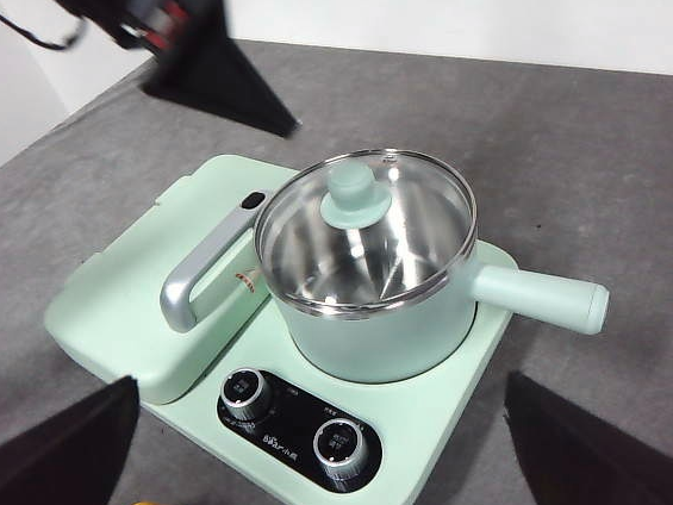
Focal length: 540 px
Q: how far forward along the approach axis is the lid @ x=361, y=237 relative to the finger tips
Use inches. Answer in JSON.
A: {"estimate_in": 9.2}
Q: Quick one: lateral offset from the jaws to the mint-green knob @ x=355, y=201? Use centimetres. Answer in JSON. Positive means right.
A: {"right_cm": 2.2}
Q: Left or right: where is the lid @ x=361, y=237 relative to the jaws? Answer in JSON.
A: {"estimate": "right"}
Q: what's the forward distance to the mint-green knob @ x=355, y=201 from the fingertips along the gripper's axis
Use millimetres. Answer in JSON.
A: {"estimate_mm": 238}
